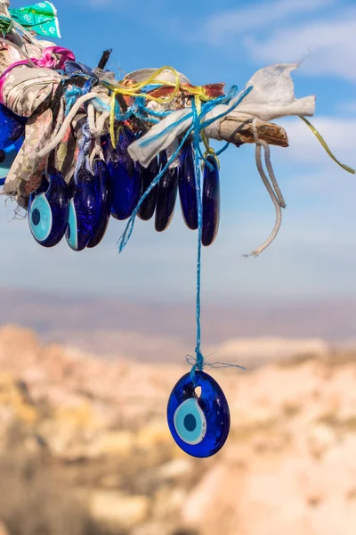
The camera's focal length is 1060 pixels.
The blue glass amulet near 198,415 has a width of 4.8 cm.
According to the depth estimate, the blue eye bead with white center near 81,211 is 63.2 cm from the camera.
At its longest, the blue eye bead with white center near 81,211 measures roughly 5.1 cm.
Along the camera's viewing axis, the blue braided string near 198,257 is 59.8 cm out.
